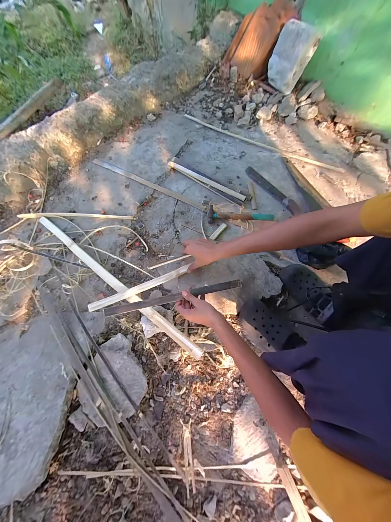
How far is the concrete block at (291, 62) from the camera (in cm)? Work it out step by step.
Endpoints: (308, 23), (273, 87)
True size ≈ 38.2 cm
Apparent size = √((308 − 273)² + (87 − 23)²) = 73 px
Focal length ≈ 170 px
Distance from the camera = focal length × true size / apparent size = 170 × 38.2 / 73 = 89.0 cm
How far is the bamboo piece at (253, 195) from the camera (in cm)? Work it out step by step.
Endpoints: (250, 180), (255, 210)
True size ≈ 13.9 cm
Apparent size = √((255 − 250)² + (210 − 180)²) = 30 px
Distance from the camera = focal length × true size / apparent size = 170 × 13.9 / 30 = 78.8 cm
